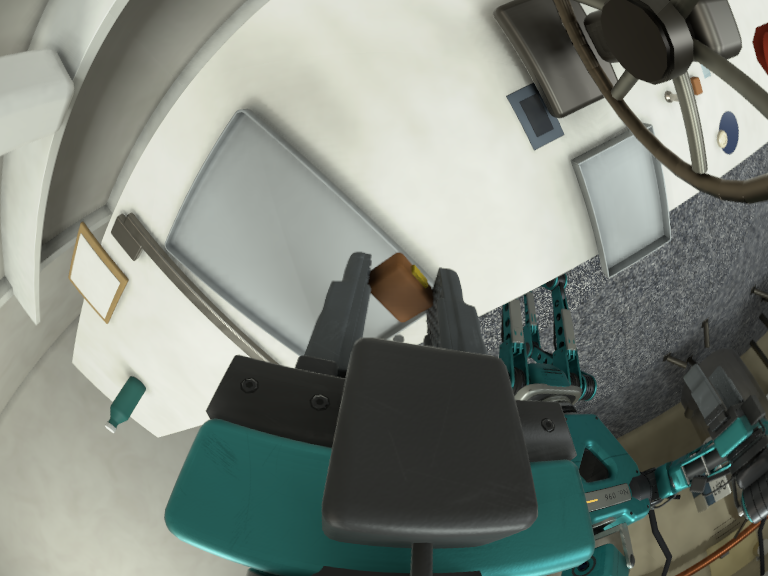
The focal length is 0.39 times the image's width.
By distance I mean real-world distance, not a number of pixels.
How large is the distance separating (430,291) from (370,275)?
31mm

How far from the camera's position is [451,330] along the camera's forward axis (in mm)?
111

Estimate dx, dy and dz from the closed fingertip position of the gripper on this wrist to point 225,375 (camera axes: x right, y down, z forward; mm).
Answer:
(-48, 25, -93)

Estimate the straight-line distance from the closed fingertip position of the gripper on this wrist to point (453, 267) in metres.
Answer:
0.32

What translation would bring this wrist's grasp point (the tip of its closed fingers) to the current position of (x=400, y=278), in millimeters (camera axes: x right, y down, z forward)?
(-1, -2, -20)

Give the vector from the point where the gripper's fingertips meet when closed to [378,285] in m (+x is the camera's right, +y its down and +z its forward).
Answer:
(-0.011, 0.002, -0.017)

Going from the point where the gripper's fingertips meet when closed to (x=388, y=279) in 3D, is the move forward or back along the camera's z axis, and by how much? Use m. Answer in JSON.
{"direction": "back", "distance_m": 0.020}

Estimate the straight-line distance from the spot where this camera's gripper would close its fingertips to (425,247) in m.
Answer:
0.30

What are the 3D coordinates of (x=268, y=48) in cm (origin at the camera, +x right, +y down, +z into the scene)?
(-15.3, -31.7, 28.8)

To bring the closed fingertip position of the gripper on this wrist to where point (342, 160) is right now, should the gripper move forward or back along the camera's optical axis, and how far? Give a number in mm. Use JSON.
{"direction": "forward", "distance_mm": 220}

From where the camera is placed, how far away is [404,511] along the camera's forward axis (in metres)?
0.03

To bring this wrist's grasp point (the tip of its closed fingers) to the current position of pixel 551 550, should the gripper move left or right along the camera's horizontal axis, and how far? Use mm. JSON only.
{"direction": "right", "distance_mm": 27}

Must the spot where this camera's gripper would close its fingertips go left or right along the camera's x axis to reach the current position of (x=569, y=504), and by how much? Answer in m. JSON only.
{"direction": "right", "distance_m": 0.035}

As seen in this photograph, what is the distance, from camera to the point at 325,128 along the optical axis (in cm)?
35.4

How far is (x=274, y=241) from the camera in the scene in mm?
449

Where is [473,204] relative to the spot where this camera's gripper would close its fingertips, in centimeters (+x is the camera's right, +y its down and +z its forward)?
(11.8, -11.5, 24.3)

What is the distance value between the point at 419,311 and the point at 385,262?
2.9 centimetres

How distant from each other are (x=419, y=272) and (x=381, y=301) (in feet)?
0.08

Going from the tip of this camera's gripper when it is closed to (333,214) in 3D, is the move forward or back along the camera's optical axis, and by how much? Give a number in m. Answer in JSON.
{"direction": "forward", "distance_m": 0.261}

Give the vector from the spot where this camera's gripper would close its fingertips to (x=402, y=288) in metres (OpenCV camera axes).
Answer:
(0.000, 0.003, -0.017)
